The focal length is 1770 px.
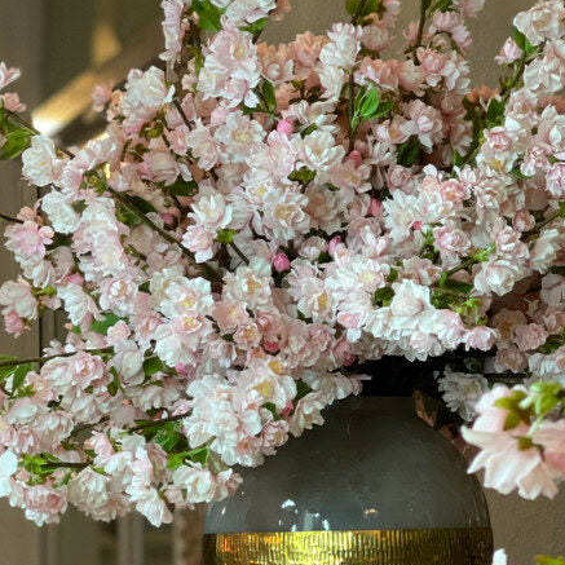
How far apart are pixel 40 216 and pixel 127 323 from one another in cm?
11

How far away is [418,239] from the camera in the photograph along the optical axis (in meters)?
1.11

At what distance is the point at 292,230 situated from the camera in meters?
1.12

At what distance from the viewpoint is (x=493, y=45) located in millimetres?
1719

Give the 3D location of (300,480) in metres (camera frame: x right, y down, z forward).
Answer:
(0.01, 0.13, 1.16)

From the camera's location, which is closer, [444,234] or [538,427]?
[538,427]

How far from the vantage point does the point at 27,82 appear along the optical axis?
4.17 m

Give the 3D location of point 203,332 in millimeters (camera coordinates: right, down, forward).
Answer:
(-49, 31, 1092)

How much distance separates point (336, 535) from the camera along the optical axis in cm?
113

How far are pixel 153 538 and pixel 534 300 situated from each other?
296 cm

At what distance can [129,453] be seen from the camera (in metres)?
1.12

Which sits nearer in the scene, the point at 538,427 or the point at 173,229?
the point at 538,427

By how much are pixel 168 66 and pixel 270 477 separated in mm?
304

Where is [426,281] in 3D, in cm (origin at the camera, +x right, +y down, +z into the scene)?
(9, 0, 110)

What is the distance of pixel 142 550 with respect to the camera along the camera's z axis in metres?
4.15

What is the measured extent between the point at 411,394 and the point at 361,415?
0.05 metres

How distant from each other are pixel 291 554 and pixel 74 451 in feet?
0.56

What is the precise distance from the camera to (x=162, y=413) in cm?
119

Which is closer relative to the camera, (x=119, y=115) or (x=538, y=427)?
(x=538, y=427)

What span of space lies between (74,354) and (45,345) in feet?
0.53

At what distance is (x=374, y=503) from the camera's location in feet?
3.74
